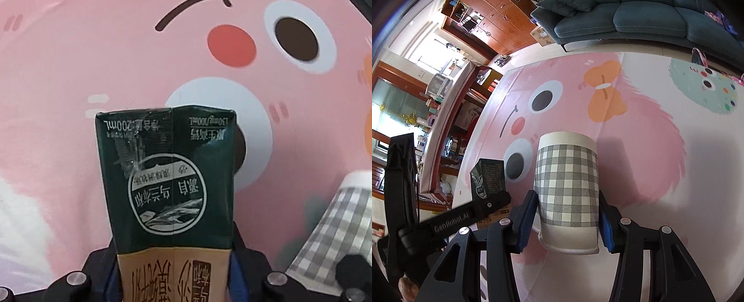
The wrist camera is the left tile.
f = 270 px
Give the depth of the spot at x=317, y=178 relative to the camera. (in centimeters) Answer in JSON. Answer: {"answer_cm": 16.2}
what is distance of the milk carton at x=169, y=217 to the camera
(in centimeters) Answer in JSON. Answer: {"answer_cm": 9.5}
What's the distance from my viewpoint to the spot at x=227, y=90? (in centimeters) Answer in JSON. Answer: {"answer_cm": 15.9}
